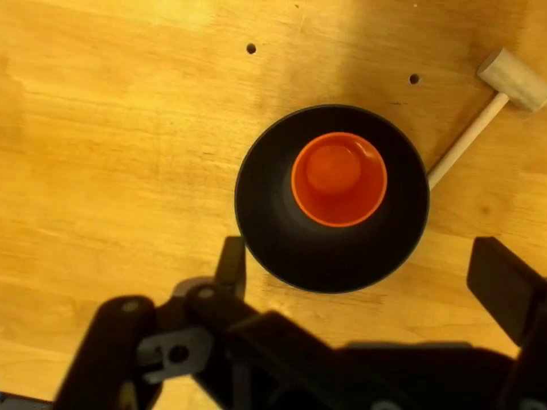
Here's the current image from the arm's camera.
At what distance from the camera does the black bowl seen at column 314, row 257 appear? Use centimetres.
43.0 cm
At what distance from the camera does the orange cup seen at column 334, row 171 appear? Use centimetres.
42.7 cm
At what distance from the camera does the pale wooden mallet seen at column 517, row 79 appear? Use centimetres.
36.9 cm
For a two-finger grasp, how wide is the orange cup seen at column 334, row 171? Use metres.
0.092 m
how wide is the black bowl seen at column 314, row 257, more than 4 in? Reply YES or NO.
YES
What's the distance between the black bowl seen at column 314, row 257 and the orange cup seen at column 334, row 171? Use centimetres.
9.1 cm
